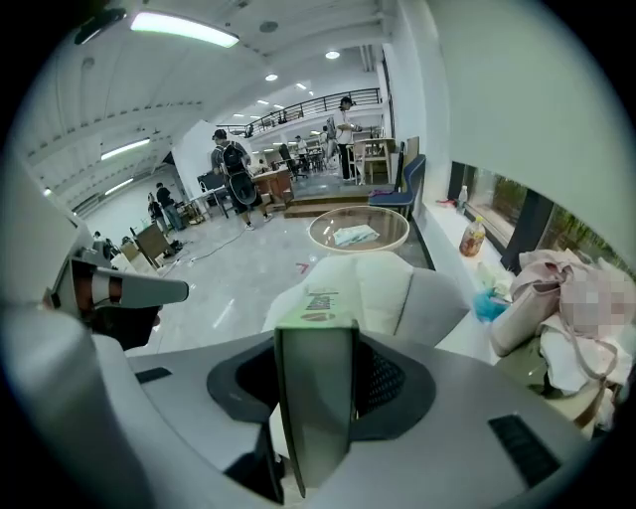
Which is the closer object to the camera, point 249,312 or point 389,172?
point 249,312

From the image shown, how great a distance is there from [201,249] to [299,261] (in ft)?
6.455

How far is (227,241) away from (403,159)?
301.9 centimetres

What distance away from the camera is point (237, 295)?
3.943 ft

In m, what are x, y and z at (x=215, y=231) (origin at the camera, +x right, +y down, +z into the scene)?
(-2.153, -0.471, 2.713)

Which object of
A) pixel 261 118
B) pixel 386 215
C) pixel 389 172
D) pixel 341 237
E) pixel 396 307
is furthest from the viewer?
pixel 261 118

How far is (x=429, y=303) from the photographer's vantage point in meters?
0.449

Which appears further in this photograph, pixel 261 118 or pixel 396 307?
pixel 261 118

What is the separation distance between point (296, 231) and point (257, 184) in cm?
142.7

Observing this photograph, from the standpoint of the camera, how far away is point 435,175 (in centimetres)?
102.7

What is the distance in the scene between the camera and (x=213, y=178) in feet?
10.896

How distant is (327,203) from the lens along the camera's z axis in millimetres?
2385

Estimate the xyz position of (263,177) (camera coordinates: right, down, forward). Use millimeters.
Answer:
(-1000, -1368, 2425)

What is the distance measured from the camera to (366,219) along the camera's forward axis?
101.2cm

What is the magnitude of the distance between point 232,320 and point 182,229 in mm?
4584

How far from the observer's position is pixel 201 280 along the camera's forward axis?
1465 mm

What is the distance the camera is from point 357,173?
258.5 centimetres

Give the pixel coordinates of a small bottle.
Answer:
(472,239)
